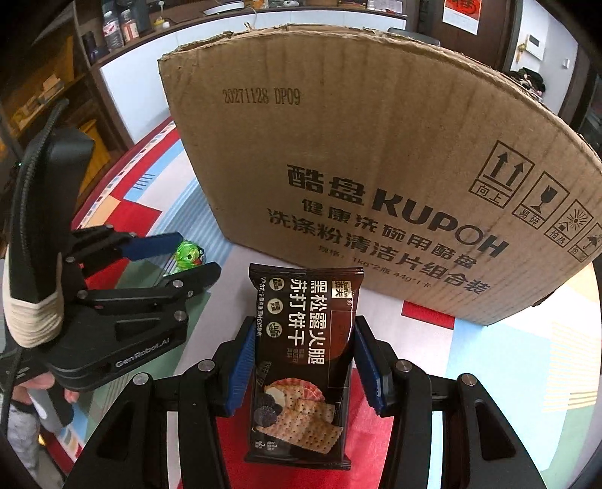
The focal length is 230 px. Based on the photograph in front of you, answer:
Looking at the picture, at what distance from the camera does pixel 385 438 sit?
0.112 m

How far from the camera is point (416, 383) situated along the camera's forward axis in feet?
0.218

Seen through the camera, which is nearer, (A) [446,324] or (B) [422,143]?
(B) [422,143]

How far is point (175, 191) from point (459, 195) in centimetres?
26.2

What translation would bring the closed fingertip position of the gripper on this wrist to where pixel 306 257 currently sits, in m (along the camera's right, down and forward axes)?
(0.000, -0.037, 0.023)

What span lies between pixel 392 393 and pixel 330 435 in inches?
1.75

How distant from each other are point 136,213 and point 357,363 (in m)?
0.271

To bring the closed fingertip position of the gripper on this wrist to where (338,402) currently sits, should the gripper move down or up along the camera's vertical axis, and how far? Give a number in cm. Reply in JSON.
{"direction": "down", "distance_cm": 3.2}

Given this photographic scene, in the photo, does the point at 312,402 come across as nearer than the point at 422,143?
No

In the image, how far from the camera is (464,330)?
142 mm

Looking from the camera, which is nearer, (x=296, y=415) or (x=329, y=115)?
(x=329, y=115)

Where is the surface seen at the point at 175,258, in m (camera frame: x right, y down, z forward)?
(-0.100, 0.000, 0.160)

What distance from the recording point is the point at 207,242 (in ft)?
0.623

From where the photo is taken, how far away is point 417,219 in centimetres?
8.5

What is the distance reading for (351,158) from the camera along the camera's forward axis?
0.075 meters

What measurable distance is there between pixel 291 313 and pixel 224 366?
0.136ft

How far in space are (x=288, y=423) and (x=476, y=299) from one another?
0.412 feet

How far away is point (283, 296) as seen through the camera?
0.363 ft

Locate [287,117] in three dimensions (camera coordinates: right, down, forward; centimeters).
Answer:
(-0.6, -4.9, 6.9)

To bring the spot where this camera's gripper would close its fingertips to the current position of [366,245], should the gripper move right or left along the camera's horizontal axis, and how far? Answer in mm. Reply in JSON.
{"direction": "right", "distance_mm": 30}

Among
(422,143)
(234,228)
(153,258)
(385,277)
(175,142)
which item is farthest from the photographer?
(175,142)

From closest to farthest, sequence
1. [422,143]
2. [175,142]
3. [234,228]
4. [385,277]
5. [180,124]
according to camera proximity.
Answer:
[422,143], [180,124], [385,277], [234,228], [175,142]

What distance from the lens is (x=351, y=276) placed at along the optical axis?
11.5 centimetres

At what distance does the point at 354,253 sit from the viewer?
0.411 ft

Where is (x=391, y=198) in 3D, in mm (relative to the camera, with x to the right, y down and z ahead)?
(33, -23, 82)

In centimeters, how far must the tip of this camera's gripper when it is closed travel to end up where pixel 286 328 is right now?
2.5

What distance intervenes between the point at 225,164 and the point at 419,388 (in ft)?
0.412
